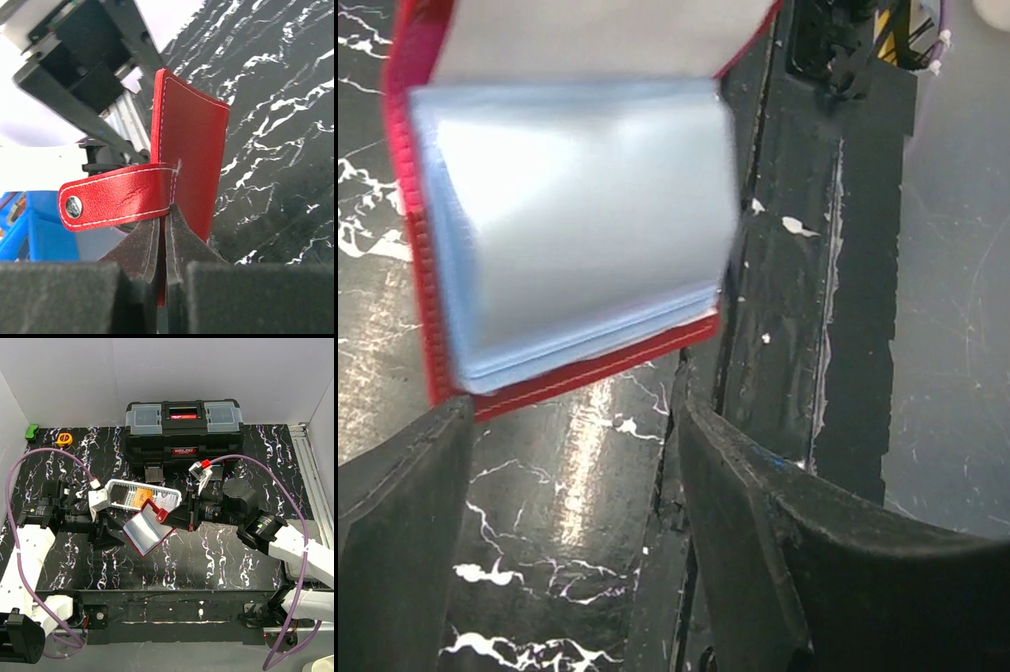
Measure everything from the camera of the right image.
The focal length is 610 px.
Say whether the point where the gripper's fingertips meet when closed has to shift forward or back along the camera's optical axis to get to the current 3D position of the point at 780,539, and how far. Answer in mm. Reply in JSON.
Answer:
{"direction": "back", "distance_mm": 70}

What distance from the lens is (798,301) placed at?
0.432 metres

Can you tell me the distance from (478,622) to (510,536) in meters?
0.045

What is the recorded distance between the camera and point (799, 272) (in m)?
0.439

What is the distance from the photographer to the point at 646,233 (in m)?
0.158

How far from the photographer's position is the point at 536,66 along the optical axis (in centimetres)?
13.5

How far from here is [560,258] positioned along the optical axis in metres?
0.141

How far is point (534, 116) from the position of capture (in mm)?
136

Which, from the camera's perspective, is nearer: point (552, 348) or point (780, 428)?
point (552, 348)

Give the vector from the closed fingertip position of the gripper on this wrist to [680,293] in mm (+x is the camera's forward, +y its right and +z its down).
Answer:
(29, 26, -31)

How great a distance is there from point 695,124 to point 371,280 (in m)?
0.236

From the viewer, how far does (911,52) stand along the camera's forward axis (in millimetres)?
547

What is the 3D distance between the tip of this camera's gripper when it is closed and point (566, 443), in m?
0.201

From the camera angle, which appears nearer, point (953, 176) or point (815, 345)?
point (815, 345)

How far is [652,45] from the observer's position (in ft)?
0.495

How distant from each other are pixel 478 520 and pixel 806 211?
31.0cm

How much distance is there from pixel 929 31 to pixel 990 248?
0.201 m

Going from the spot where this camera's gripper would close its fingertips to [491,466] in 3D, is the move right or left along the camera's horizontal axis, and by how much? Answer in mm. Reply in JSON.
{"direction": "left", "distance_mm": 75}

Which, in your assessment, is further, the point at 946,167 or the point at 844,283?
the point at 946,167

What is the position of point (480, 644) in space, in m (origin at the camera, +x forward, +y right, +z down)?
(0.293, -0.098, 0.157)

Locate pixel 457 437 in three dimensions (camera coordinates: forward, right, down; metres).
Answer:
(0.125, -0.047, 0.022)

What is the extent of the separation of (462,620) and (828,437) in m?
0.247

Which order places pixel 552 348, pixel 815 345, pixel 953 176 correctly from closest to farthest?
pixel 552 348 → pixel 815 345 → pixel 953 176

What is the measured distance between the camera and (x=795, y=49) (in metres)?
0.492

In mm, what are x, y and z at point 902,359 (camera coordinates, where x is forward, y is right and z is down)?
(448, 156, 16)

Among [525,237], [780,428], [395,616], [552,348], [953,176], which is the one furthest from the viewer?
[953,176]

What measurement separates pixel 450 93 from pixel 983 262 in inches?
18.77
